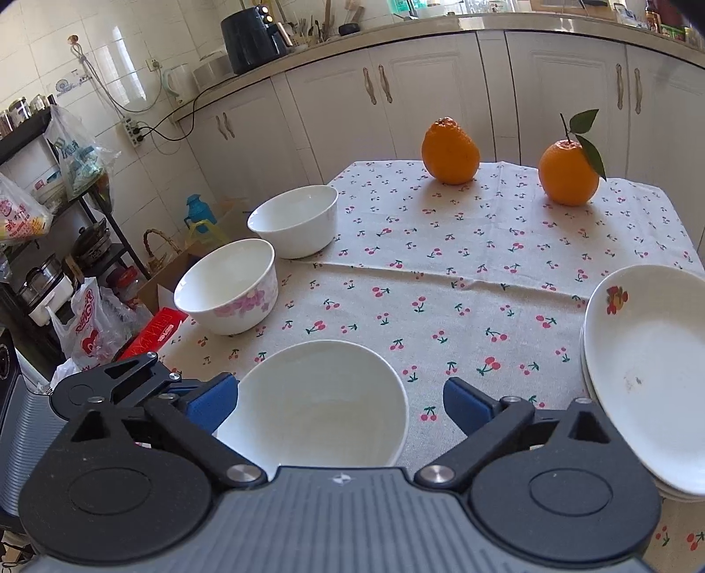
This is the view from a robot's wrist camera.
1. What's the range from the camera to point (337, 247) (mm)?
378 mm.
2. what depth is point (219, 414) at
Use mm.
109 mm.
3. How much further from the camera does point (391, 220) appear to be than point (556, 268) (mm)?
131 mm.
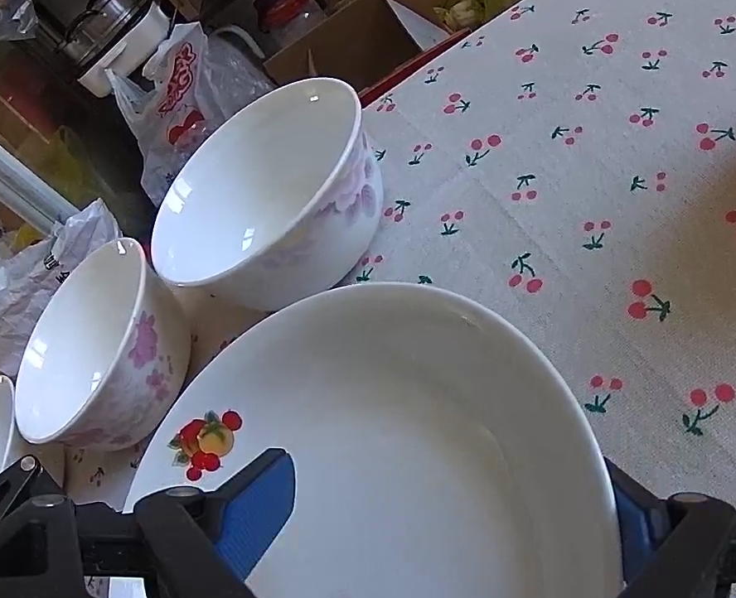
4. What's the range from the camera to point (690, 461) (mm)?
150 mm.
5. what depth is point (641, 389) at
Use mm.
170 mm.
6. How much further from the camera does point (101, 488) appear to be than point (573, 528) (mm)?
185 mm.
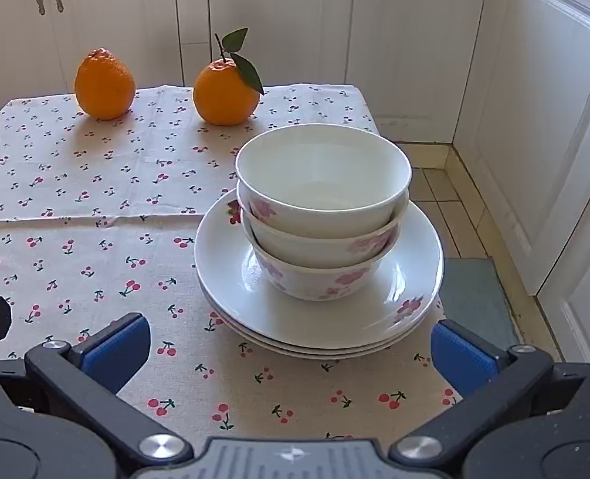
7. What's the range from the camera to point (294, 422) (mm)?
262 mm.
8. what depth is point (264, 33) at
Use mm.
1080 mm.
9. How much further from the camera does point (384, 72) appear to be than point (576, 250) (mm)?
439 mm.
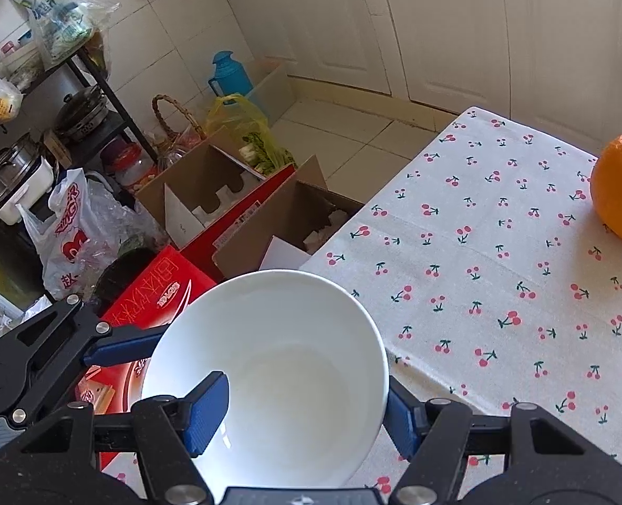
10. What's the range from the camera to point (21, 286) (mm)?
1047 mm.
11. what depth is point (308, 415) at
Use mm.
147 mm.
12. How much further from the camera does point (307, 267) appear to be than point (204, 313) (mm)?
184 mm.
